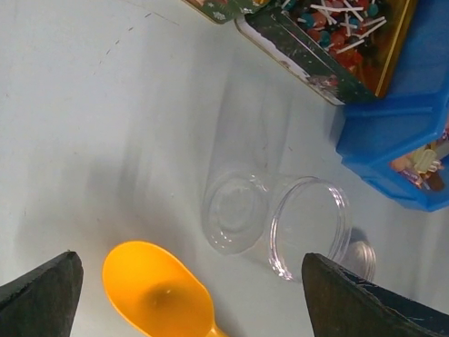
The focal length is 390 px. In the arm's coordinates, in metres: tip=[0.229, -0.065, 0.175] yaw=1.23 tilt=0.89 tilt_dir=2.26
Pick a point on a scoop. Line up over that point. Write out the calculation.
Scoop: pixel (160, 298)
Going straight down, the gripper lands at: (67, 208)
Error right in the picture ~ 0.075 m
Error up in the picture ~ -0.085 m
Picture right, in the arm's axes = (cos(yaw), sin(yaw)) = (cos(1.23), sin(1.23)) = (0.334, 0.942)
Picture up, in the arm's axes = (-sin(yaw), cos(yaw)) = (-0.942, 0.334)
Move = error right * picture right + error up * picture up = 0.075 * (0.334, 0.942) + (-0.085) * (-0.942, 0.334) = (0.105, 0.042) m
Target = tip + move = (0.229, -0.065) + (0.105, 0.042) = (0.334, -0.023) m
Distance to move = sqrt(0.105**2 + 0.042**2) = 0.113 m
Lined up already (within 0.02 m)? 0.113 >= 0.02, so no
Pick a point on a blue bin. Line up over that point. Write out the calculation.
Blue bin: pixel (395, 123)
Going straight down, the gripper lands at: (67, 208)
Error right in the picture ~ 0.310 m
Error up in the picture ~ 0.069 m
Picture right, in the arm's axes = (cos(yaw), sin(yaw)) = (cos(1.23), sin(1.23)) = (0.334, 0.942)
Picture up, in the arm's axes = (-sin(yaw), cos(yaw)) = (-0.942, 0.334)
Move = error right * picture right + error up * picture up = 0.310 * (0.334, 0.942) + 0.069 * (-0.942, 0.334) = (0.039, 0.315) m
Target = tip + move = (0.229, -0.065) + (0.039, 0.315) = (0.268, 0.250) m
Distance to move = sqrt(0.039**2 + 0.315**2) = 0.317 m
Lined up already (within 0.02 m)? 0.317 >= 0.02, so no
